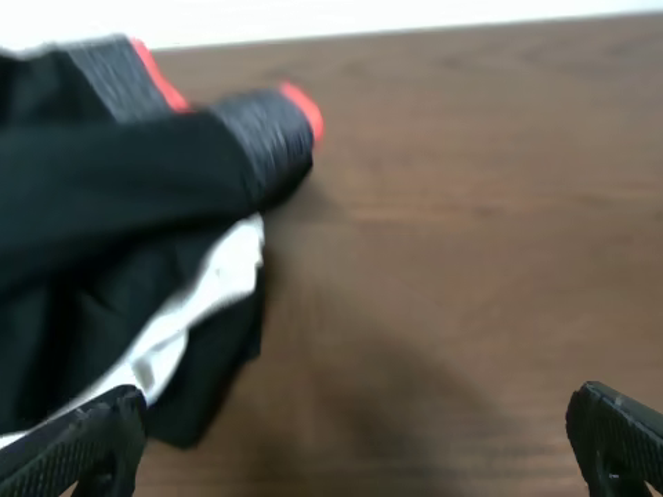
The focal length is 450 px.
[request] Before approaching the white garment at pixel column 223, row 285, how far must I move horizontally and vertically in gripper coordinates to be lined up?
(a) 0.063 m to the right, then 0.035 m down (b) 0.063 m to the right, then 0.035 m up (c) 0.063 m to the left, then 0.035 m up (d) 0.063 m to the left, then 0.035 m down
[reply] (d)
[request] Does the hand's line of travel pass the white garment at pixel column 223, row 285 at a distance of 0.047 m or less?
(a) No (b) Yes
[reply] (a)
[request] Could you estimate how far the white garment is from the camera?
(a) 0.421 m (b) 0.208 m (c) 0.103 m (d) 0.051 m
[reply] (b)
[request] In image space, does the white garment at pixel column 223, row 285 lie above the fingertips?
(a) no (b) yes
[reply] (b)
